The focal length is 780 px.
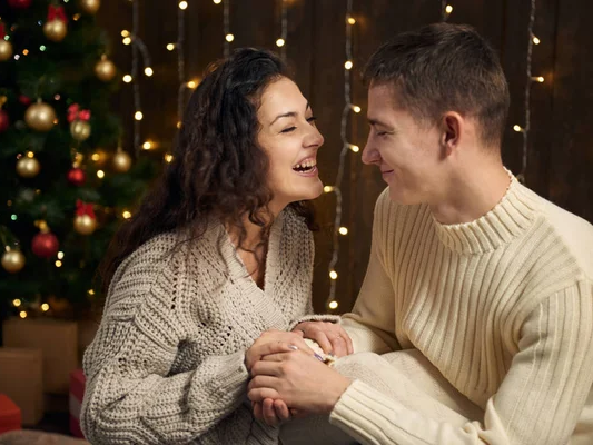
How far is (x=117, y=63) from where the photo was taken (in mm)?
3295

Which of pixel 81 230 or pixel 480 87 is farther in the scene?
pixel 81 230

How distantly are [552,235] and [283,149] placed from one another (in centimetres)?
62

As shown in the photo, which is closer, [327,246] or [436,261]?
[436,261]

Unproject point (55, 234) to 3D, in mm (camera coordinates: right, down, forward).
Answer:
(-915, 44, 2973)

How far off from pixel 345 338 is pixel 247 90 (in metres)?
0.60

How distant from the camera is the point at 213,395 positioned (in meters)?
1.58

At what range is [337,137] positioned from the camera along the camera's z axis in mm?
3165

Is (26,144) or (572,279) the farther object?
(26,144)

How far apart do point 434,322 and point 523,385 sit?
306 millimetres

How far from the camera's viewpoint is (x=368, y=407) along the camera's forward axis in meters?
1.41

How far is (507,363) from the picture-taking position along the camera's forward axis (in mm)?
1542

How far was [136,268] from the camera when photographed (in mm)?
1681

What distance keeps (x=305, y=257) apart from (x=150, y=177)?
4.10 feet

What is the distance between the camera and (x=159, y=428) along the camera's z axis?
1.60 metres

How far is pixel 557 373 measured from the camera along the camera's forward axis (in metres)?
1.37

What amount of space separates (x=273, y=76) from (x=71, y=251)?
1479 mm

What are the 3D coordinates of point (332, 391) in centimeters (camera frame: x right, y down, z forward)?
(7, 31, 144)

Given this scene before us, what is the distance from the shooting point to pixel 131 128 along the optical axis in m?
3.33

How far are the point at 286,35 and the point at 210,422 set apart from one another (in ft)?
6.32

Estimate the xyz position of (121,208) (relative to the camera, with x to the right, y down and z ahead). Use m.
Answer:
(-0.66, -0.05, 2.96)

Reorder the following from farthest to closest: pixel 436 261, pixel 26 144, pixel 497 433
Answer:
pixel 26 144 > pixel 436 261 > pixel 497 433

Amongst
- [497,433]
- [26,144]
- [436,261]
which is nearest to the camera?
[497,433]
